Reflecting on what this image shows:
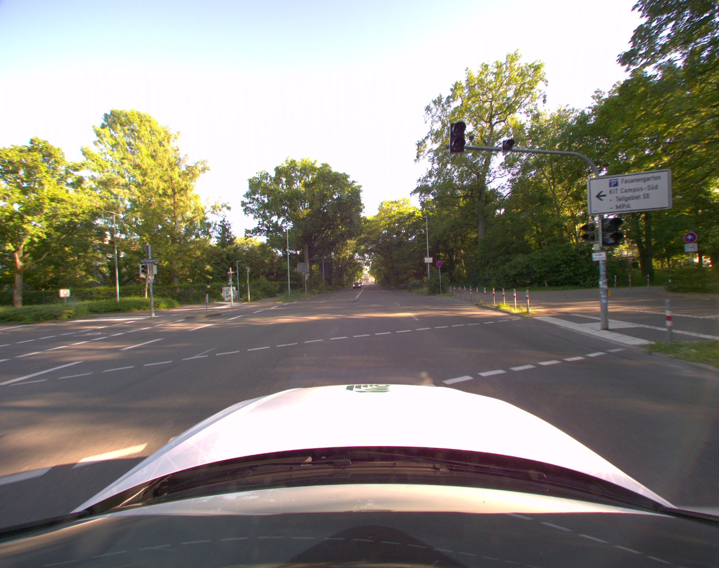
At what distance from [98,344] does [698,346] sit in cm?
1610

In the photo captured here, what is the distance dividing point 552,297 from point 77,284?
45.8 metres

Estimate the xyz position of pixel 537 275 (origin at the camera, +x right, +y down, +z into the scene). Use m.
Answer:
(15.54, -0.61, 24.23)

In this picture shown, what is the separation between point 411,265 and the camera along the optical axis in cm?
4014

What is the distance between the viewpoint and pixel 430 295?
27.2 m

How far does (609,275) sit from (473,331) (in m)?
21.9

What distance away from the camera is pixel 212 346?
25.2ft

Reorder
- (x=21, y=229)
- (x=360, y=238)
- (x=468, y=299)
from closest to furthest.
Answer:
1. (x=468, y=299)
2. (x=21, y=229)
3. (x=360, y=238)

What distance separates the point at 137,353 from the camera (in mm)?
7338

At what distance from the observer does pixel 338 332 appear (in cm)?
848

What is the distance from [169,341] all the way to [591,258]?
2878 cm

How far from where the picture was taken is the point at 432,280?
26038mm

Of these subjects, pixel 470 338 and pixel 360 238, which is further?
pixel 360 238

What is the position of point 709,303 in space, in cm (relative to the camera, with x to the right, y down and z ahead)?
(1378, 82, 1073)

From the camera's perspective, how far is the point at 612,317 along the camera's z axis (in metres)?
9.05

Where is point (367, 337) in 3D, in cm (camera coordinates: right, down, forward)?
(8, 153, 754)

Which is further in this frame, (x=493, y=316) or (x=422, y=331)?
(x=493, y=316)

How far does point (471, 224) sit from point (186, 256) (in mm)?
33625

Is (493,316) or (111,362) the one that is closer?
(111,362)

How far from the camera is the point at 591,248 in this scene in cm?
2649

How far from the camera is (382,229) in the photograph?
51493 millimetres

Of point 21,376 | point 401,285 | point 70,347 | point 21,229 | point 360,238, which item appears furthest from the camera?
point 360,238

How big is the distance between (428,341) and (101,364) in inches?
313
